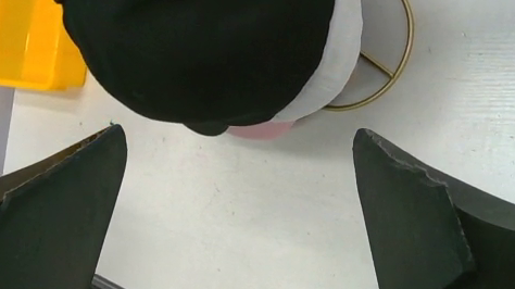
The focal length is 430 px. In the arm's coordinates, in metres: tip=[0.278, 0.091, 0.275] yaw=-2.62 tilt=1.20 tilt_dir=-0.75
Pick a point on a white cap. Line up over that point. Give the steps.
White cap: at (344, 8)
Going straight down, the gripper lands at: (437, 161)
Gap right in the image ≈ -0.004 m
Gap up in the image ≈ 0.083 m
Image right, in the arm's axes = (cos(yaw), sin(yaw)) = (cos(-2.62), sin(-2.62)) = (-0.867, -0.498)
Image up, in the arm's axes = (-sin(yaw), cos(yaw)) = (0.498, -0.867)
Move = gap right * image right + gap up * image up = -0.004 * (-0.867, -0.498) + 0.083 * (0.498, -0.867) = (0.045, -0.070) m
Target = tip + move = (0.278, 0.091) + (0.045, -0.070) = (0.323, 0.021) m
Distance to move = sqrt(0.045^2 + (-0.070)^2) = 0.083 m
Lined up to begin with (within 0.02 m)? 0.083 >= 0.02, so no
